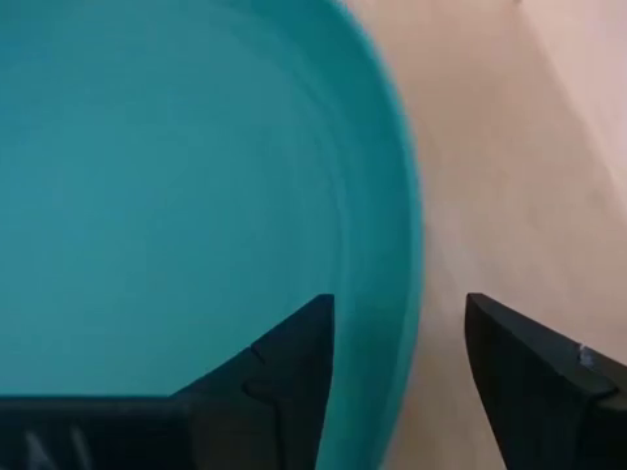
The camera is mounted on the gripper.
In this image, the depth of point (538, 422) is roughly 0.067 meters.
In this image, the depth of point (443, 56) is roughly 0.144 meters.
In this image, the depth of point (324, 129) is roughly 0.143 meters.
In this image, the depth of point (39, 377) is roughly 0.146 meters.
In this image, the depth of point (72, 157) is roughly 0.168 meters.
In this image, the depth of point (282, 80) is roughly 0.153 meters.
